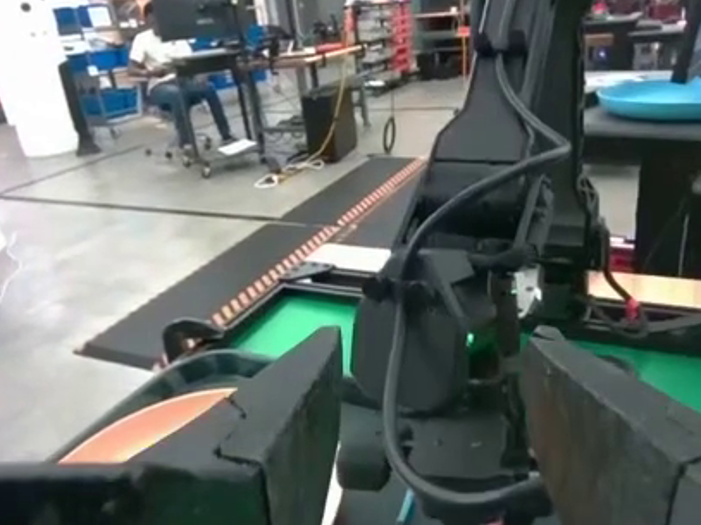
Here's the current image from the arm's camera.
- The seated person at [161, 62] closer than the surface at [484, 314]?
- no
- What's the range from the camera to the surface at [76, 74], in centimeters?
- 537.2 centimeters
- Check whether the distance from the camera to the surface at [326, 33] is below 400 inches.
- yes
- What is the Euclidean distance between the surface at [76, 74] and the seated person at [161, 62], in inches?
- 62.8 inches
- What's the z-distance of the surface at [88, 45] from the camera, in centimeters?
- 541.0 centimeters
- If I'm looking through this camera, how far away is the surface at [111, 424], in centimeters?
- 52.0 centimeters
